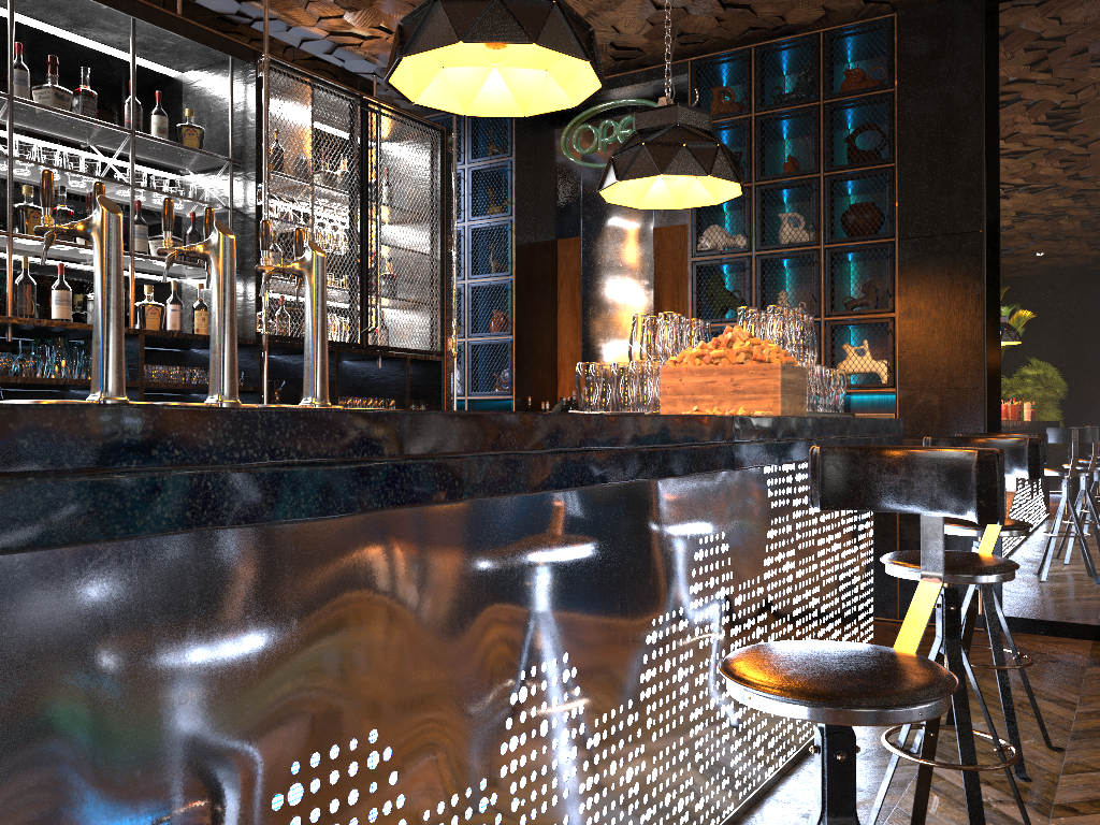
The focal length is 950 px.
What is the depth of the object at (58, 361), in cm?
405.0
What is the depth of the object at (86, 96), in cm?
440.9
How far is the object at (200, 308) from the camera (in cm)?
494.0
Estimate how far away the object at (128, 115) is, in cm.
461.9
